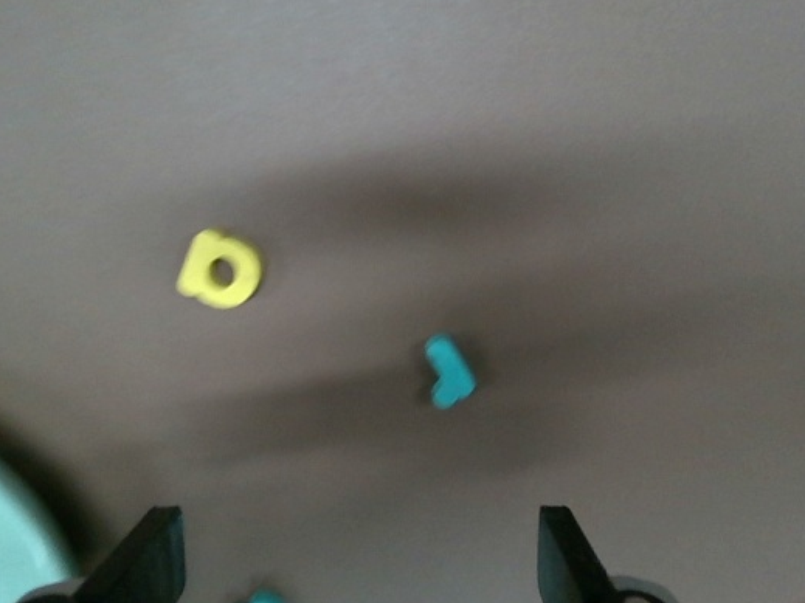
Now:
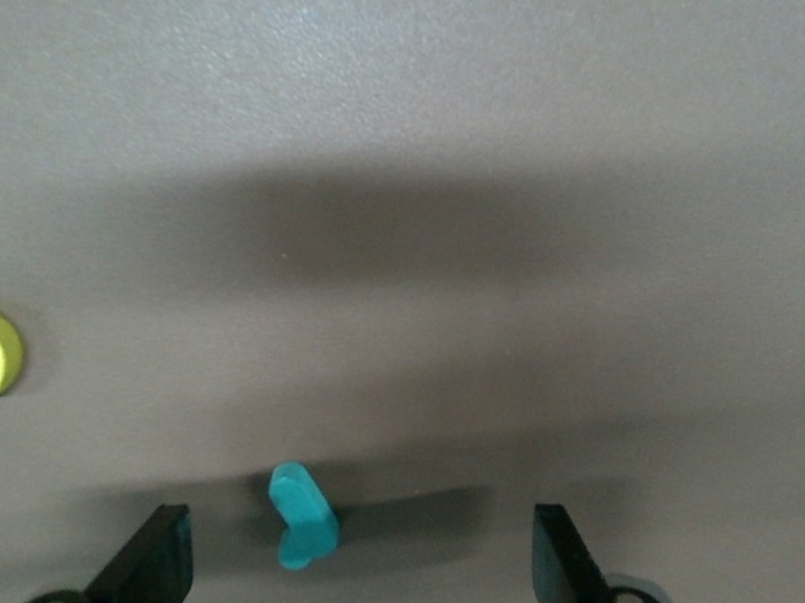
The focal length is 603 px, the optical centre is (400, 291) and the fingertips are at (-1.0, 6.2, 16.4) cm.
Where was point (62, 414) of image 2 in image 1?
[289, 309]
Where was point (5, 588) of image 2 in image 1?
[259, 417]
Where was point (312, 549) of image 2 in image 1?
[457, 391]
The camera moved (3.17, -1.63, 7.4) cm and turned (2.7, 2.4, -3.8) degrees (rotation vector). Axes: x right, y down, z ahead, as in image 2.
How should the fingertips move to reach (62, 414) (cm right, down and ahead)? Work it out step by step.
In image 1: (289, 309)
Lens distortion: small
With the camera's turn undone = (289, 309) rotated by (-2.7, -2.4, 3.8) degrees = (260, 329)
Disparity in x = 260 - 62 = 198 px
Pixels from centre = 260 - 400 = -140 px
Depth = (focal length × move right - pixels from centre × move ahead) / disparity = (603 × 3.17 - (-140) × 7.4) / 198 = (1911.51 - (-1036)) / 198 = 2947.51 / 198 = 14.9 cm
Right of the camera = (x - centre x) × depth / focal length = (62 - 400) × 14.9 / 603 = -8.4 cm
Down from the camera = (y - centre y) × depth / focal length = (414 - 291) × 14.9 / 603 = 3.0 cm
Offset = (right, down, depth) - fingertips = (-8.4, 3.0, 14.9) - (-1.0, 6.2, 16.4) = (-7.4, -3.2, -1.5) cm
Would closing now pinch that exact spot? no
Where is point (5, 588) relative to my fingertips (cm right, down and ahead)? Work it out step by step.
In image 1: (259, 417)
Lens distortion: small
With the camera's turn undone = (259, 417) rotated by (-2.7, -2.4, 3.8) degrees = (221, 438)
Disparity in x = 221 - 5 = 216 px
Pixels from centre = 221 - 400 = -179 px
Depth = (focal length × move right - pixels from centre × move ahead) / disparity = (603 × 3.17 - (-179) × 7.4) / 216 = (1911.51 - (-1324.6)) / 216 = 3236.11 / 216 = 15.0 cm
Right of the camera = (x - centre x) × depth / focal length = (5 - 400) × 15.0 / 603 = -9.8 cm
Down from the camera = (y - centre y) × depth / focal length = (588 - 291) × 15.0 / 603 = 7.4 cm
Offset = (right, down, depth) - fingertips = (-9.8, 7.4, 15.0) - (-1.0, 6.2, 16.4) = (-8.8, 1.2, -1.4) cm
Would closing now pinch that exact spot? no
